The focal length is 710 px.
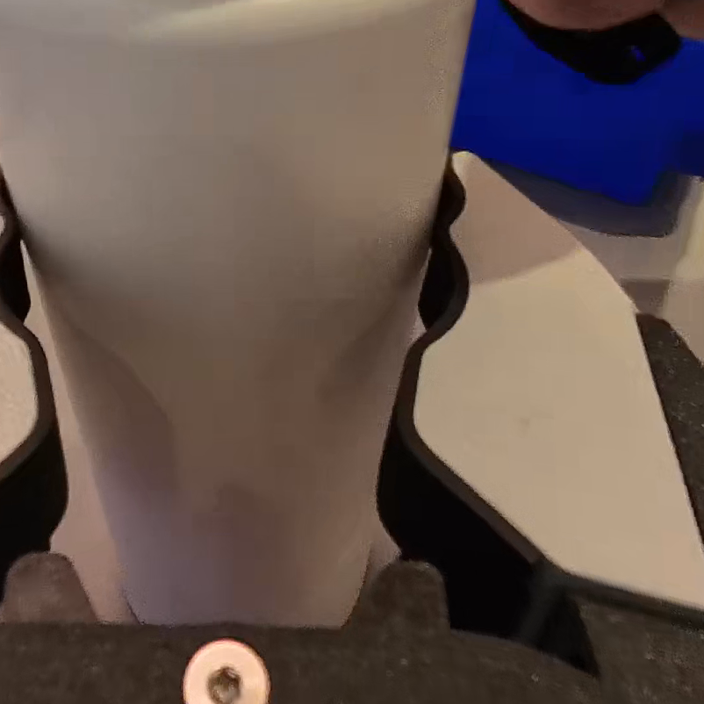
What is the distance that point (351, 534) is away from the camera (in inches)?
6.07

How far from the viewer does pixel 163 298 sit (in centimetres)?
9.1

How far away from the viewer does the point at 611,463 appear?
0.262 ft

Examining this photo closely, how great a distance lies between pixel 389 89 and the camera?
7.7cm

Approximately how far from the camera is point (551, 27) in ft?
0.577

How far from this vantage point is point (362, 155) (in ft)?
0.269

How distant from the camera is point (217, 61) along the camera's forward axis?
0.214ft

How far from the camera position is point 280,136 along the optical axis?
2.92 inches

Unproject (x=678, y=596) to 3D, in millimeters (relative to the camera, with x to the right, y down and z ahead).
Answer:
(26, 19, 71)

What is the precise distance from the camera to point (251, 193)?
0.259 feet
